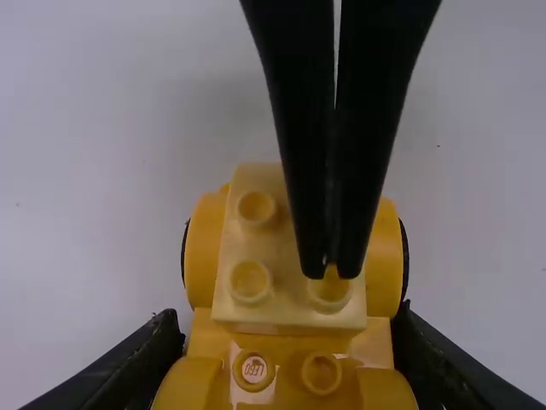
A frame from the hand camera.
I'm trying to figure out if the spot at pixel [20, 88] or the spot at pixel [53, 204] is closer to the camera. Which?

spot at pixel [53, 204]

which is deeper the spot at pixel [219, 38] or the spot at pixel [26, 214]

spot at pixel [219, 38]

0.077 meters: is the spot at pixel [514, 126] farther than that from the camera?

yes

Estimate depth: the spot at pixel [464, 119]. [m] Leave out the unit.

0.140

